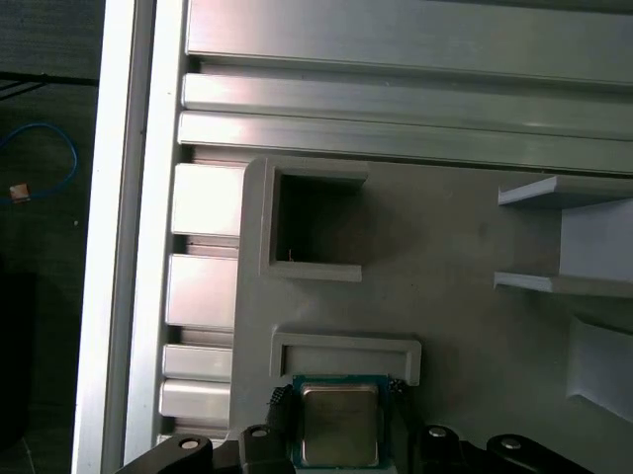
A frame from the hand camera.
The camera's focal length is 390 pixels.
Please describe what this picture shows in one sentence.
A black gripper holds a square, metal-topped computer chip over a grey fixture with raised holders, which rests on a ribbed metal surface.
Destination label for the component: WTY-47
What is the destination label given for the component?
The destination label is WTY-47.
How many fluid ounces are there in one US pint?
16 fluid ounces
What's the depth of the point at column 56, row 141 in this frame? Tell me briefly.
About 1029 mm from the camera.
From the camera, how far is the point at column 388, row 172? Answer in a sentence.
Its depth is about 165 mm.
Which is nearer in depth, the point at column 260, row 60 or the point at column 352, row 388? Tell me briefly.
The point at column 352, row 388.
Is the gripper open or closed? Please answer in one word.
Closed
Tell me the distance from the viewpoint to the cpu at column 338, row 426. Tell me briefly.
Looks like 142 mm.
